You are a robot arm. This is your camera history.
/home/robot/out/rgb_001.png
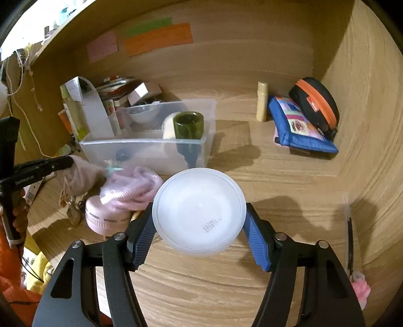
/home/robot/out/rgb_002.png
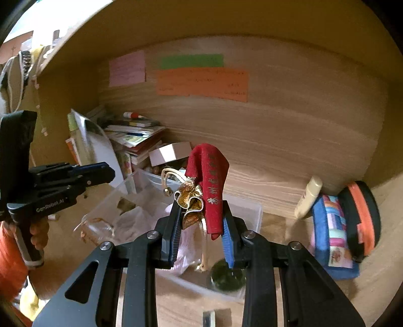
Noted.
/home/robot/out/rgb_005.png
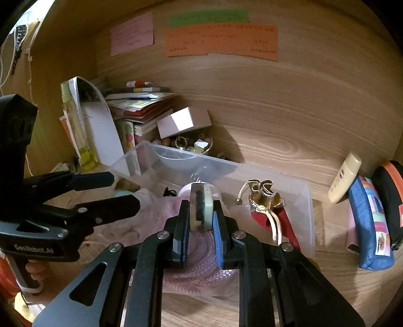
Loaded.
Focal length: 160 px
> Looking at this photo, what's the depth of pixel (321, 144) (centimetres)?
around 21.9 cm
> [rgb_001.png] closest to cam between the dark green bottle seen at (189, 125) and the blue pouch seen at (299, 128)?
the dark green bottle
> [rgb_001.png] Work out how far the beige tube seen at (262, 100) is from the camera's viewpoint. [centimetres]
around 32.5 cm
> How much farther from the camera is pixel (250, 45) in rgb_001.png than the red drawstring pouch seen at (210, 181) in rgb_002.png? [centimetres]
16.8 cm
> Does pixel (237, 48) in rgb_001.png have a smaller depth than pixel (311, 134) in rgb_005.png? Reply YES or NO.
NO
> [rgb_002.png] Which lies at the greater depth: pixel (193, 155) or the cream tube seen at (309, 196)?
the cream tube seen at (309, 196)
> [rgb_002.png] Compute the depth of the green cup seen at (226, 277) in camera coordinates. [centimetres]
around 12.9 cm
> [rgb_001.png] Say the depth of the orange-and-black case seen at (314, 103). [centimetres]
around 20.4 cm
